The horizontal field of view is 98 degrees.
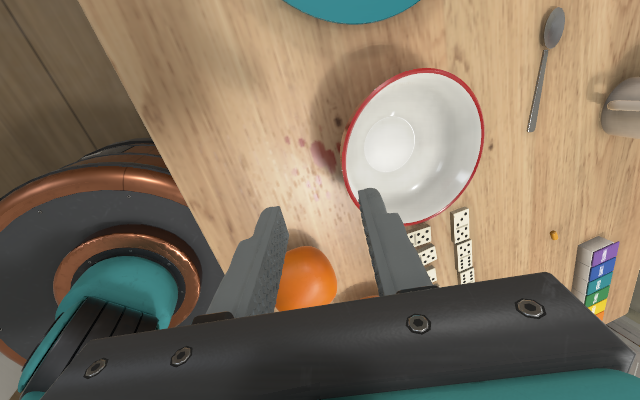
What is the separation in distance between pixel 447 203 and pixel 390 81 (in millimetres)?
141

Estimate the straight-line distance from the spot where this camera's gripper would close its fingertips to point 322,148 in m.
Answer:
0.158

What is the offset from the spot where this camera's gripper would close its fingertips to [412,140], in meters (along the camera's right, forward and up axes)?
(0.103, 0.163, 0.074)

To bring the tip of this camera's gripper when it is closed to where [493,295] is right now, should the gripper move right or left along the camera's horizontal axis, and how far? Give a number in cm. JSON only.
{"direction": "right", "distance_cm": 3.4}

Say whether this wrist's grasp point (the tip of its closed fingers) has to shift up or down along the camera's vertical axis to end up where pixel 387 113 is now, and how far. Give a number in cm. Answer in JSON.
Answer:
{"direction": "up", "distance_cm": 9.8}

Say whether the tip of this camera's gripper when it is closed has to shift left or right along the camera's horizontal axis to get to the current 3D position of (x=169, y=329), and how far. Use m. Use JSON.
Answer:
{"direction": "left", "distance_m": 0.038}

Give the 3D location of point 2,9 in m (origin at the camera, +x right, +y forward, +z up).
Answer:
(-0.822, 0.726, 0.493)

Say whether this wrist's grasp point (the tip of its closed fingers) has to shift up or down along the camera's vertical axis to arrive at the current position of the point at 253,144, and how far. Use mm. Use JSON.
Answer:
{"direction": "up", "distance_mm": 63}

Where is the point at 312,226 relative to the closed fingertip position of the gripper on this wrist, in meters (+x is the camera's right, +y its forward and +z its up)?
(-0.010, 0.176, -0.024)

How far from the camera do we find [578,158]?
1.317ft

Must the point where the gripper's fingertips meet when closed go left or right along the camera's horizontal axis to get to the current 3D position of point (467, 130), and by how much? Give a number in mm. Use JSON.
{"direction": "right", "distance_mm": 147}

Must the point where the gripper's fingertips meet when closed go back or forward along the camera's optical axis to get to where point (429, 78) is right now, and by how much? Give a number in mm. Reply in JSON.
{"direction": "forward", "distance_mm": 98}

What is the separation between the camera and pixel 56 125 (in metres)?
0.841

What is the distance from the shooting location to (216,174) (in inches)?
11.03

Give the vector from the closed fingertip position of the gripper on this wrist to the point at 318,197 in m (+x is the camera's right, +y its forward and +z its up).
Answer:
(-0.003, 0.165, 0.010)

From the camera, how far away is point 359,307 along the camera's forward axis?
6.2cm

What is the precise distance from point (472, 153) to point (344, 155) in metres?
0.141

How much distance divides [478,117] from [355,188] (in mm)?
134

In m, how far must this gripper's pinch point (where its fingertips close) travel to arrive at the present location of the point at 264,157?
0.154

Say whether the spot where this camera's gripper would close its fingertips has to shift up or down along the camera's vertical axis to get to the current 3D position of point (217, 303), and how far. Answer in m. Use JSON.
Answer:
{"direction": "down", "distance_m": 0.026}
